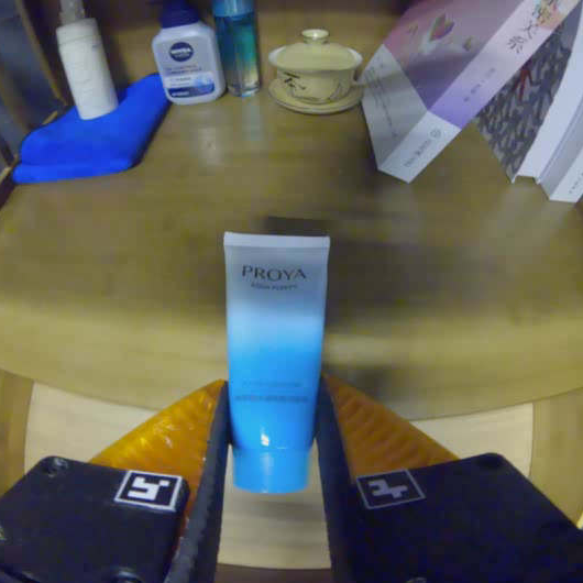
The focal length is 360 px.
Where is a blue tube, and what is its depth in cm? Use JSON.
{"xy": [275, 348], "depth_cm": 12.3}
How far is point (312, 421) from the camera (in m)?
0.120
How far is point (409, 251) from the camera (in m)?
0.241
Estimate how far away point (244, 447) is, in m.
0.114
